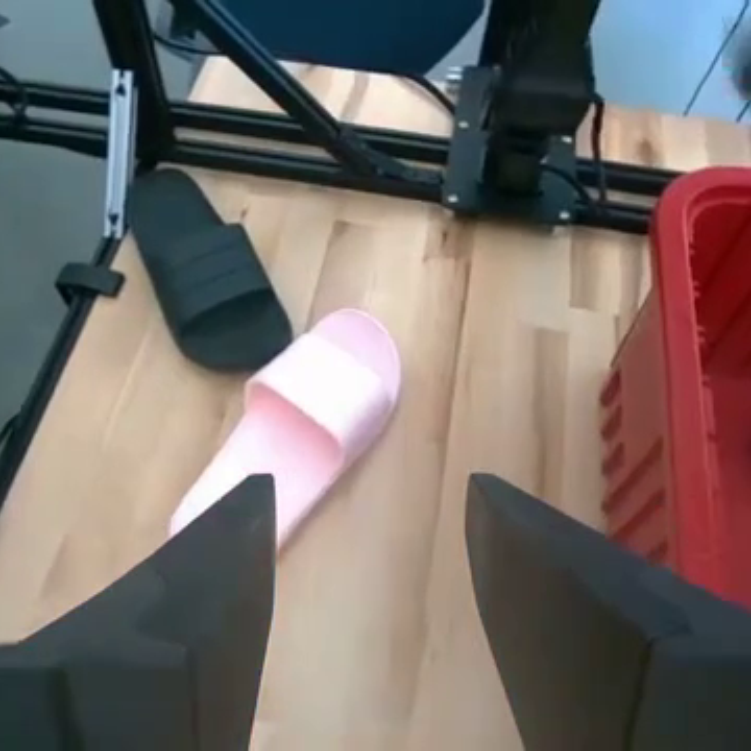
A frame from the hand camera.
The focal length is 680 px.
[request] Would the gripper have to move left or right to meet the pink slide?
a. right
b. left
[reply] b.
[request] How far does the hand need to go straight ahead to be even with the pink slide?
a. 0.176 m
b. 0.082 m
c. 0.379 m
[reply] c.
